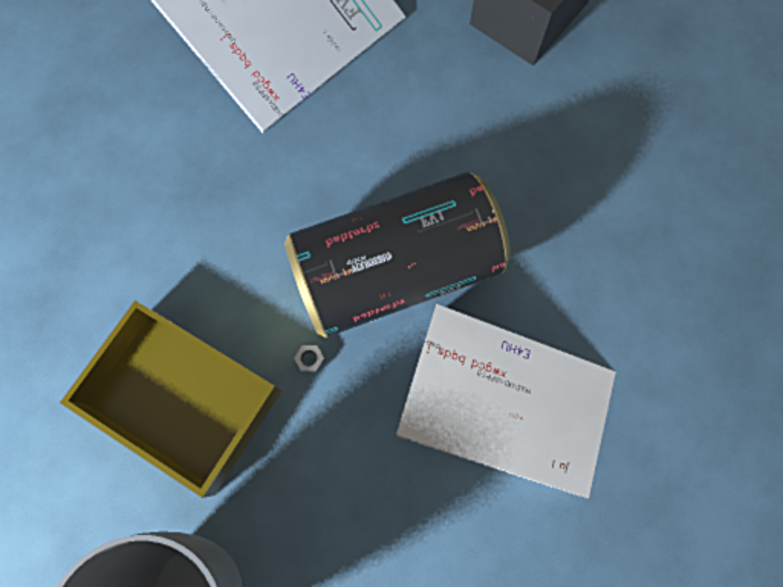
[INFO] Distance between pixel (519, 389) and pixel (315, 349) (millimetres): 127
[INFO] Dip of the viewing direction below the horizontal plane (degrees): 74
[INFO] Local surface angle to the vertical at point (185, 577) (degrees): 90
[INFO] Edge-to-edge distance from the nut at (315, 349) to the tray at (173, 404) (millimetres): 17
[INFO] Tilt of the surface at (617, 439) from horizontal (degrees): 0
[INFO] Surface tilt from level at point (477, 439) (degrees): 15
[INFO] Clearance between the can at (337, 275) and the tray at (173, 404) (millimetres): 40
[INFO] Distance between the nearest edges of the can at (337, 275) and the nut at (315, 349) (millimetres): 10
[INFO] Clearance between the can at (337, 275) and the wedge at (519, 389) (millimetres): 4
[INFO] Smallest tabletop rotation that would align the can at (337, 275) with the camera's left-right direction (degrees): 21
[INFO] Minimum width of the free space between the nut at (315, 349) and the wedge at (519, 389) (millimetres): 57
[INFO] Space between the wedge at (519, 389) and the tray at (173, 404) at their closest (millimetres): 77
